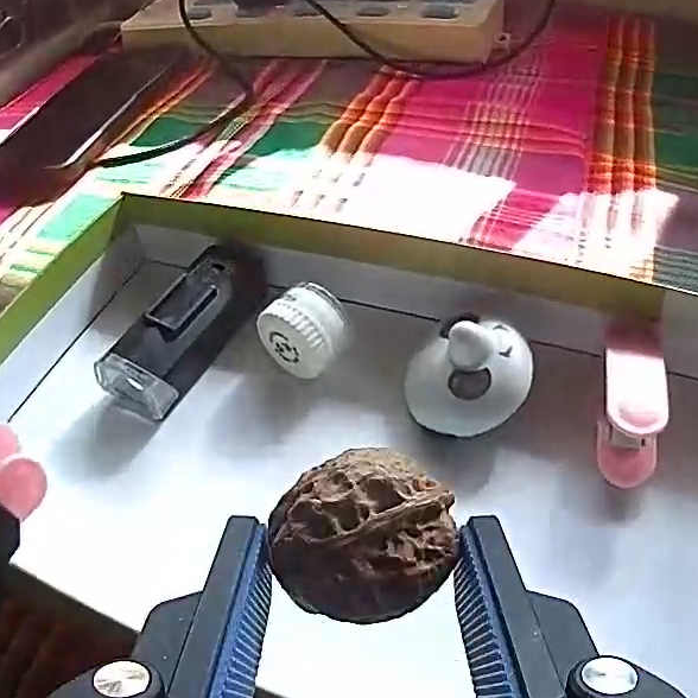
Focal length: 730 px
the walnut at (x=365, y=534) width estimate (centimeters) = 3.0
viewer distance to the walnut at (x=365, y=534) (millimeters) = 110
